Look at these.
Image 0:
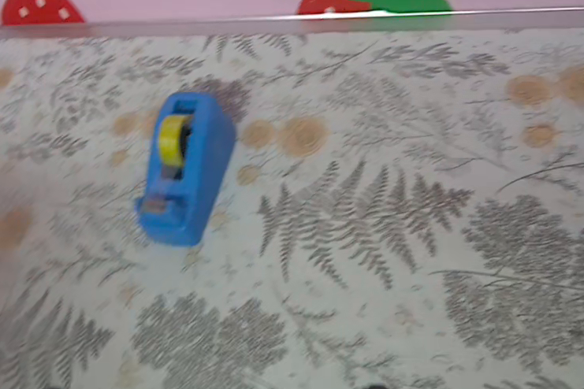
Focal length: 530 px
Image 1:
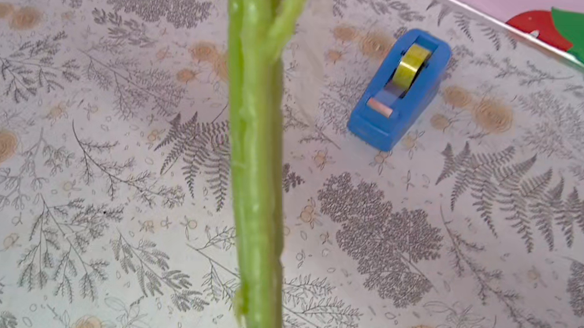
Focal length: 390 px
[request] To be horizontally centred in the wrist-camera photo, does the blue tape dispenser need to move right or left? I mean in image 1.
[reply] left
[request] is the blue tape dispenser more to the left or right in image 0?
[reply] left
